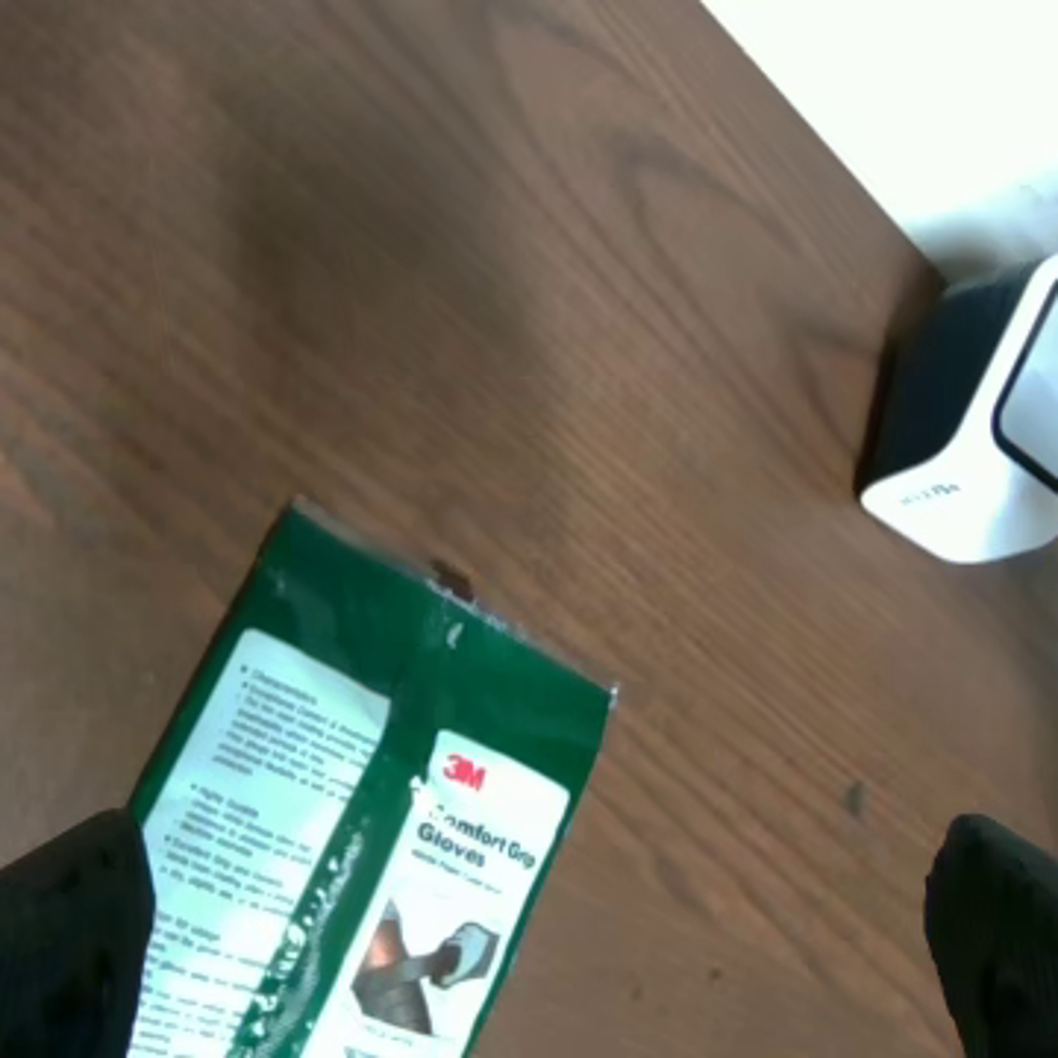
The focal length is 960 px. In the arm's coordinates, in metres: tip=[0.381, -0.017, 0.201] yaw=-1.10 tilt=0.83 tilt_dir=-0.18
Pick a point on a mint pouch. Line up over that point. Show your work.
Mint pouch: pixel (365, 774)
Going straight down, the gripper lands at: (115, 751)
Gap right in the picture ≈ 0.068 m
Gap up in the picture ≈ -0.007 m
Picture right, in the arm's axes = (cos(yaw), sin(yaw)) = (cos(-1.10), sin(-1.10)) = (0.454, -0.891)
Picture up, in the arm's axes = (-sin(yaw), cos(yaw)) = (0.891, 0.454)
Move = gap right · picture right + gap up · picture up = 0.068 · (0.454, -0.891) + (-0.007) · (0.891, 0.454) = (0.025, -0.064) m
New position = tip + move = (0.381, -0.017) + (0.025, -0.064) = (0.406, -0.081) m
Length of the move = √(0.025² + (-0.064)²) = 0.069 m
Lined up already (within 0.02 m)? 0.069 ≥ 0.02, so no
